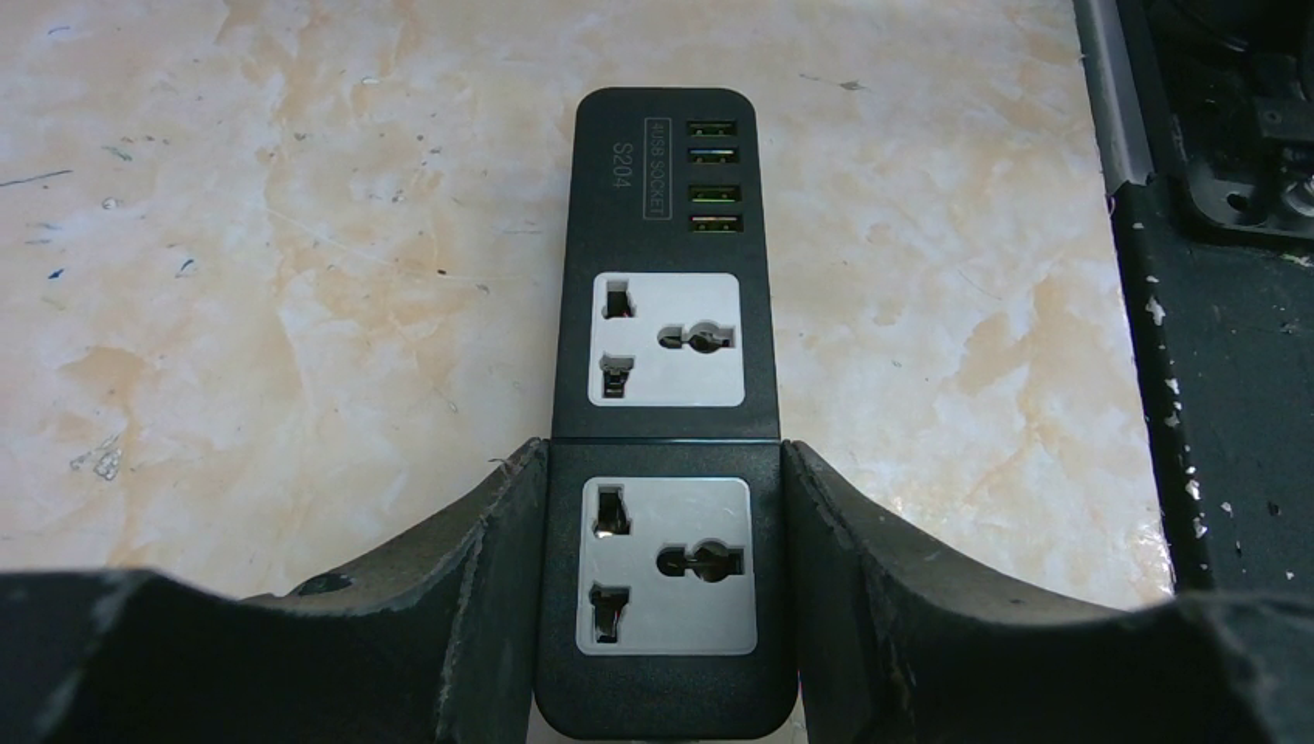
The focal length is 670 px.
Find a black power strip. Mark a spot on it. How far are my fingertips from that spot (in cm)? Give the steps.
Where the fingertips would meet: at (668, 459), depth ≈ 14.9 cm
Black power strip: at (663, 236), depth ≈ 16.2 cm
Ahead = object depth − fingertip depth = 16.2 − 14.9 = 1.3 cm
Right of the fingertips ≈ -0.1 cm
Down from the fingertips ≈ -5.2 cm
Total distance = √(ahead² + right² + down²) = √(1.3² + (-0.1)² + (-5.2)²) = 5.4 cm
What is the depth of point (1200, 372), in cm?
18.8
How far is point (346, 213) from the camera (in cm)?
19.9
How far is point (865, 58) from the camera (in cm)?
23.9
